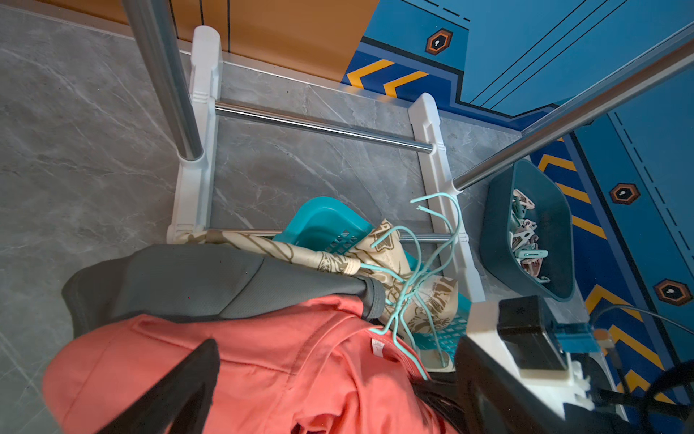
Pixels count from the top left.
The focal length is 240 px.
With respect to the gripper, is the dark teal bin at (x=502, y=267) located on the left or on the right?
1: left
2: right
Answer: 2
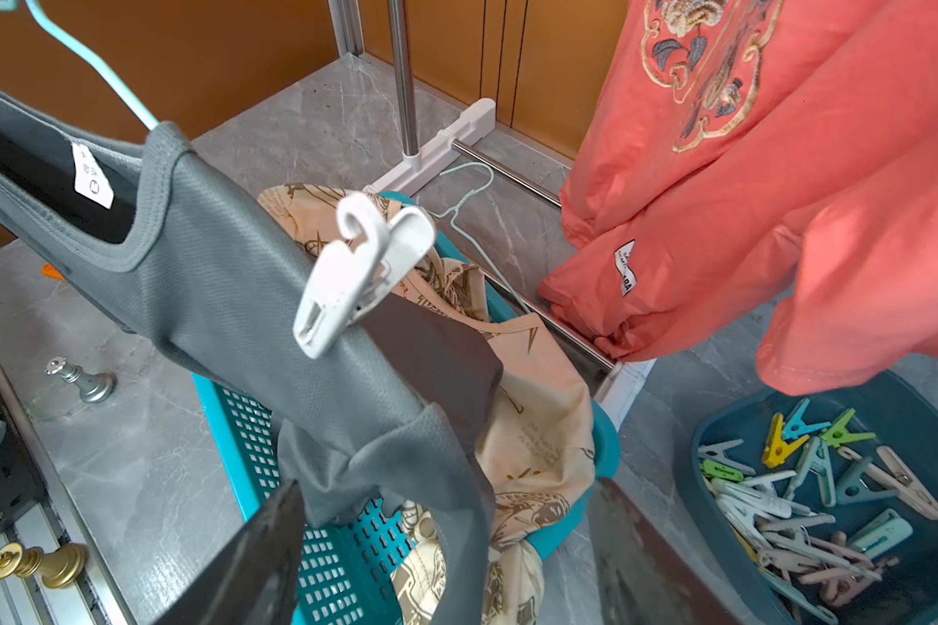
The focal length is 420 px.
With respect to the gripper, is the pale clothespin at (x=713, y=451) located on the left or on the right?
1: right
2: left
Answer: 1
